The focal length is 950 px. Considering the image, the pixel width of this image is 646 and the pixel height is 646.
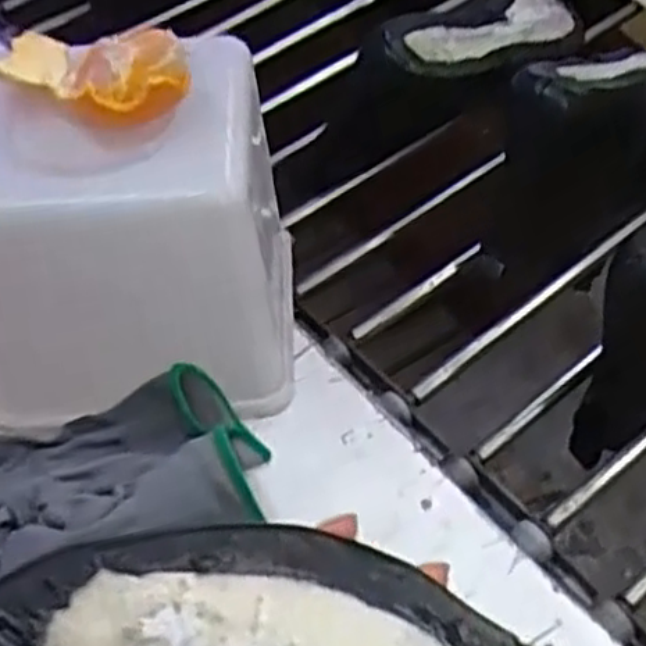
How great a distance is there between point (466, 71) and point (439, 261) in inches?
5.89

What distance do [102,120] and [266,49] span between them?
1.435ft

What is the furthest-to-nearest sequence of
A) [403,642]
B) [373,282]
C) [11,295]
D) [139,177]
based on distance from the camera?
[373,282] → [11,295] → [139,177] → [403,642]

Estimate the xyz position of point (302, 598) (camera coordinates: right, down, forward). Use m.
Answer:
(-0.005, 0.069, 0.240)

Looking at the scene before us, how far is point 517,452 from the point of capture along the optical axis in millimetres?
700

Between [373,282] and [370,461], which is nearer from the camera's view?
[370,461]

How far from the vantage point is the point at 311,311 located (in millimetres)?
627

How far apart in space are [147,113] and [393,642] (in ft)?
0.898

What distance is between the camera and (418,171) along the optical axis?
0.722m

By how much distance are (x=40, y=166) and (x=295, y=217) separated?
0.886 feet

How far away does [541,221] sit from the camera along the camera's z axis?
64.5 centimetres

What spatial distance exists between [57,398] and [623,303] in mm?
323

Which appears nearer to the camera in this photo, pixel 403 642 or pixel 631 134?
pixel 403 642

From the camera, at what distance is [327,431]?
521 millimetres

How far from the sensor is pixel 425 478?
1.653 ft

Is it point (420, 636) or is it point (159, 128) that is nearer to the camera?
point (420, 636)

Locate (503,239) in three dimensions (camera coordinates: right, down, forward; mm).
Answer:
(124, -57, 642)

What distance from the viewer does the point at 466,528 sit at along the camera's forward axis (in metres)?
0.483

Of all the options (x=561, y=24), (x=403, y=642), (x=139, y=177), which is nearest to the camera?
(x=403, y=642)

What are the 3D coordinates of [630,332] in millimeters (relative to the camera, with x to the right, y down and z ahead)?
(173, 5, 526)

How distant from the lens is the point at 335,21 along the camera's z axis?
0.883 metres

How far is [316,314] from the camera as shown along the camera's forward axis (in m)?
0.627

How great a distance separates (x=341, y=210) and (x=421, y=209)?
59 millimetres
